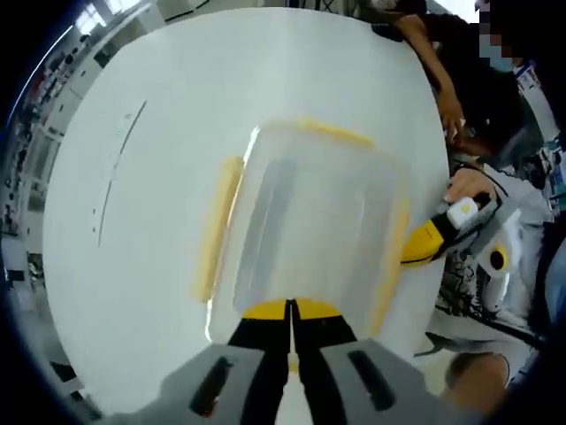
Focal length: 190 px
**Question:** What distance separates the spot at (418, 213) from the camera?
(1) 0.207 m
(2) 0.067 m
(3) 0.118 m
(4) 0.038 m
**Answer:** (1)

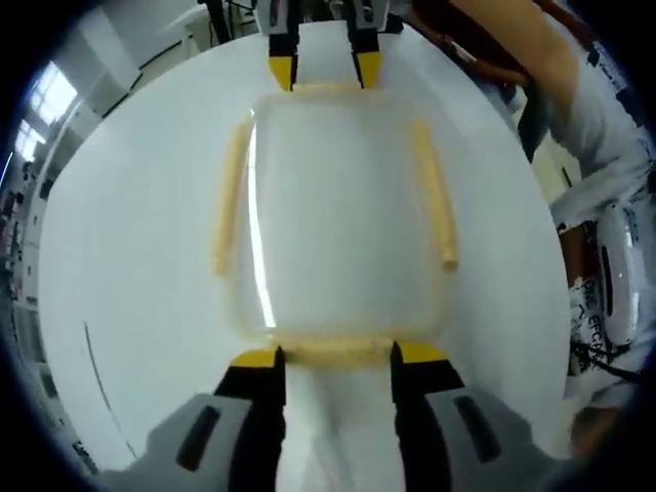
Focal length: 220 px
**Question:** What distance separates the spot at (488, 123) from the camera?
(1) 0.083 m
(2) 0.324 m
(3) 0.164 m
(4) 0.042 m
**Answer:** (3)

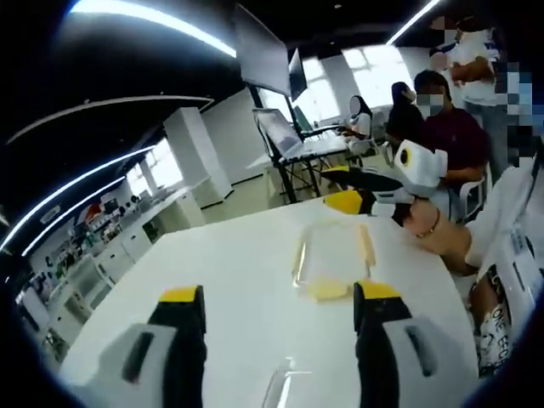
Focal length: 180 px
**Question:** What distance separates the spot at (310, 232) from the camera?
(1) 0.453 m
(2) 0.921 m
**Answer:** (1)

